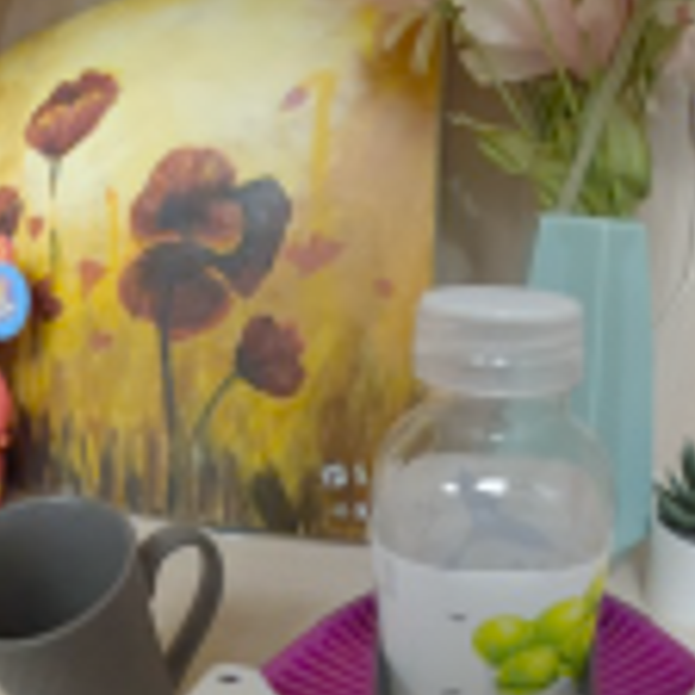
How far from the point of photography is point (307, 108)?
0.310m

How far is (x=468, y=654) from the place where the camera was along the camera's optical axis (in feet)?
0.326

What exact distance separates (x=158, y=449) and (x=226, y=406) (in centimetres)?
6.3

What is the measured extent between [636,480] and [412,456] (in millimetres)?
181

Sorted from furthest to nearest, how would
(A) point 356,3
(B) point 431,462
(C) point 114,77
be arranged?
(C) point 114,77
(A) point 356,3
(B) point 431,462

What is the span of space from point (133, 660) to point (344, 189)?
10.18 inches

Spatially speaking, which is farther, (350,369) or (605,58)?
(350,369)

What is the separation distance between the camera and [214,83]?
0.325 metres

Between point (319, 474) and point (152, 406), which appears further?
point (152, 406)

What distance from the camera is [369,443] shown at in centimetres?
31.1

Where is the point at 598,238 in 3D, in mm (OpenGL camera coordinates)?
(103, 47, -207)

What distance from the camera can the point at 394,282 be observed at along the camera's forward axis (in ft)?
0.991

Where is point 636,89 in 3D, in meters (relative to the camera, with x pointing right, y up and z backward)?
(0.129, 0.126, -0.211)

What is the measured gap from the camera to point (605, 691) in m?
0.086

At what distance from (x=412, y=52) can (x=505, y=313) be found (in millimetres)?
260

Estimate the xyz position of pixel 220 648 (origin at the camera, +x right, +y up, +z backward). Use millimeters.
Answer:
(-74, -151, -244)

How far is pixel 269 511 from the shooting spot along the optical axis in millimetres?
328

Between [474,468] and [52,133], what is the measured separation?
16.69 inches

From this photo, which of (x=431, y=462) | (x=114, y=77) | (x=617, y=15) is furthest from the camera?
(x=114, y=77)

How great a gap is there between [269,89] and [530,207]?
7.47 inches

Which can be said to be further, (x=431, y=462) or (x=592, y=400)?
(x=592, y=400)

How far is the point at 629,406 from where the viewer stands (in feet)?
0.729

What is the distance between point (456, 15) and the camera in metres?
0.218
